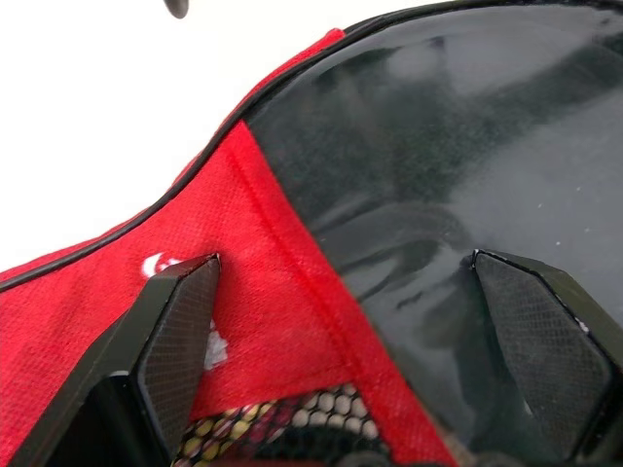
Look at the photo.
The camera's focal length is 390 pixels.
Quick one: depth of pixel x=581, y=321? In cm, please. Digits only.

6.5

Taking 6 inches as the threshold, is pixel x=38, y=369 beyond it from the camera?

no

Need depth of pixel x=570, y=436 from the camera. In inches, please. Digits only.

2.6

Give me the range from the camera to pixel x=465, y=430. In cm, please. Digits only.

8.6

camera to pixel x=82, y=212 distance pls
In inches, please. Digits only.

4.5

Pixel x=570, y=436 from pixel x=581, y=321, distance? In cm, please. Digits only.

2.1

